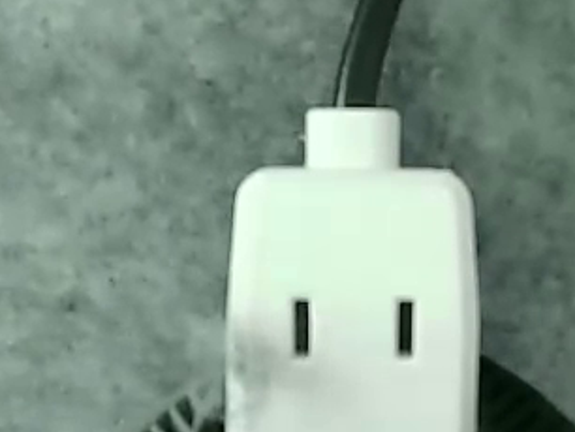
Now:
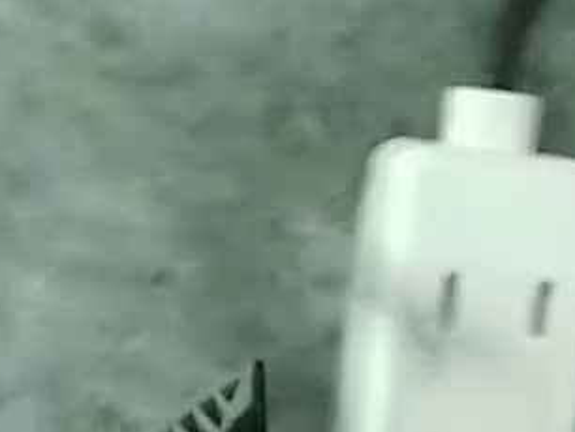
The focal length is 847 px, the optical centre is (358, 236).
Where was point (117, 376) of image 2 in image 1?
[45, 404]
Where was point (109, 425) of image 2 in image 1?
out of view
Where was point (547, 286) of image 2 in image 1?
moved
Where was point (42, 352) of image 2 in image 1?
out of view
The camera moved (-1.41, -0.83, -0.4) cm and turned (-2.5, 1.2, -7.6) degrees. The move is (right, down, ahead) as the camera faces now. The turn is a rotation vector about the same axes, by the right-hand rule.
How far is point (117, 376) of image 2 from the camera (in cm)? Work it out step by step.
Match in image 1: (45, 404)
Lens distortion: small
Without the rotation = (45, 404) rotated by (2.5, -1.2, 7.6) degrees = (10, 323)
Parallax in x = 10 - 117 = -107 px
Pixels from centre = 10 - 358 = -348 px
Depth = (focal length * move right - pixels from centre * move ahead) / parallax = (847 * (-1.41) - (-348) * (-0.4)) / (-107) = (-1194.27 - 139.2) / (-107) = -1333.47 / (-107) = 12.5 cm
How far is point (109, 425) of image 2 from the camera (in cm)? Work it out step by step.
Match in image 1: out of view, so can't triangulate
Depth by eye: about 12.8 cm
